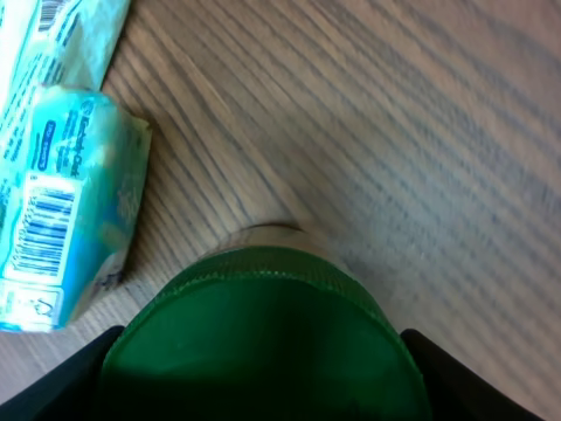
For this image, determine the depth of point column 270, row 188.
Options: 0.568m | 0.296m | 0.080m | 0.154m
0.154m
How much further from the camera does point column 69, row 46 appear to be than point column 137, row 400?
Options: 0.067m | 0.132m
0.067m
distance camera point column 407, row 232
Options: 0.150m | 0.221m
0.150m
What's the z-distance of point column 164, row 55 from the camera?
Options: 0.156m | 0.274m | 0.089m
0.156m
